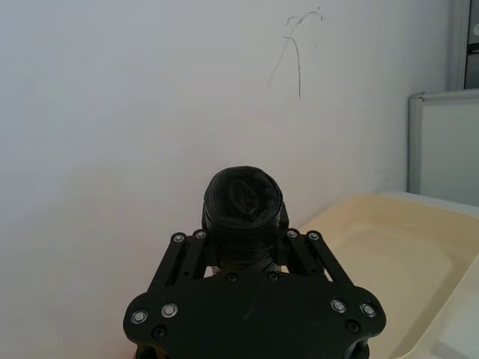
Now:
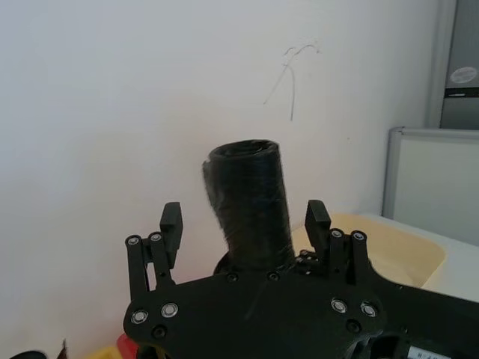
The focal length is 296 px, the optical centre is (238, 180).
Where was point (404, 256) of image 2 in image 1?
[439, 233]
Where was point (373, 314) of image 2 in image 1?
on the gripper
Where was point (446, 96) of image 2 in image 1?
[469, 53]
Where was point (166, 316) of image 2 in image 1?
on the gripper
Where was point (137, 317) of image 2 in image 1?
on the gripper
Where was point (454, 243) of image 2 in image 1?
out of view
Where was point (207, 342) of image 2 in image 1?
on the gripper
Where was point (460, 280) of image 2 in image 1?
out of view
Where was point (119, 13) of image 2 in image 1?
out of view
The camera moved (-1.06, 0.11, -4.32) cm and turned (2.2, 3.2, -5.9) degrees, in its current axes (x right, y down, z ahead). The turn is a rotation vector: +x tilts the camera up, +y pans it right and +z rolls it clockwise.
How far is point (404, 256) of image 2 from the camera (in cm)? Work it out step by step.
Same point in image 1: (439, 233)
Lens distortion: small
With the camera's turn undone = (439, 233) rotated by (-2.2, -3.2, 5.9) degrees = (411, 262)
Disparity in x = 411 − 404 = 7 px, too small to triangulate
Depth by eye ≈ 59.8 cm
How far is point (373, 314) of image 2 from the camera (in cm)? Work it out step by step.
Same point in image 1: it moves with the camera, so can't triangulate
Depth by eye ≈ 10.2 cm
